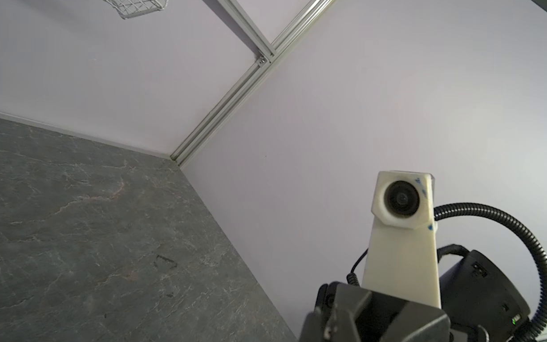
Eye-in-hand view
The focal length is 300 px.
Does the surface at [532, 87] lie farther from the camera than the surface at [423, 7]? No.
So how far away from us is the surface at [65, 315] in this picture in mm? Roughly is fine. Digits only. 388
I'm trying to figure out if the surface at [113, 79] or the surface at [313, 323] is closer to the camera. Which? surface at [313, 323]
